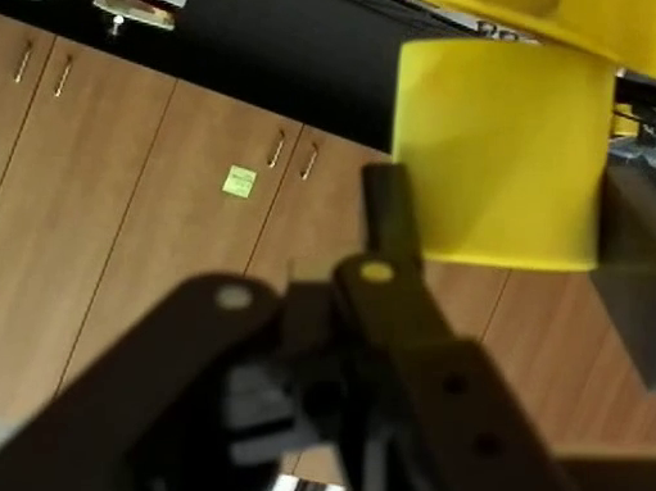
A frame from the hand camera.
Q1. Hey, how wide's the yellow block @ <502, 101> (cm)? Return JSON.
A1. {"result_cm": 3.6}

